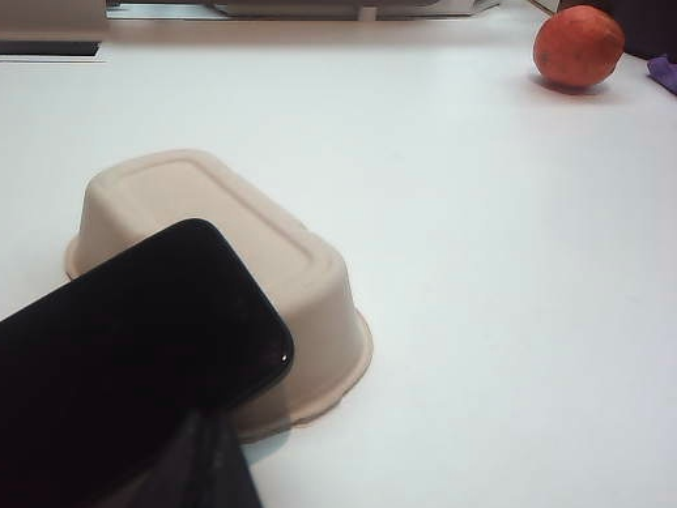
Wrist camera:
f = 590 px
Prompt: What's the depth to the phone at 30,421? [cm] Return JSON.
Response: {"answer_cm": 21.2}

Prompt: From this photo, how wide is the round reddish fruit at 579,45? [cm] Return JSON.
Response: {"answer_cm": 7.6}

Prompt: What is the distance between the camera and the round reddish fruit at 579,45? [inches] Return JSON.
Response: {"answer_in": 22.2}

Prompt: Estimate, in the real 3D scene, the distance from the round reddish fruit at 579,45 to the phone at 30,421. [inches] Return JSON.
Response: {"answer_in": 22.3}

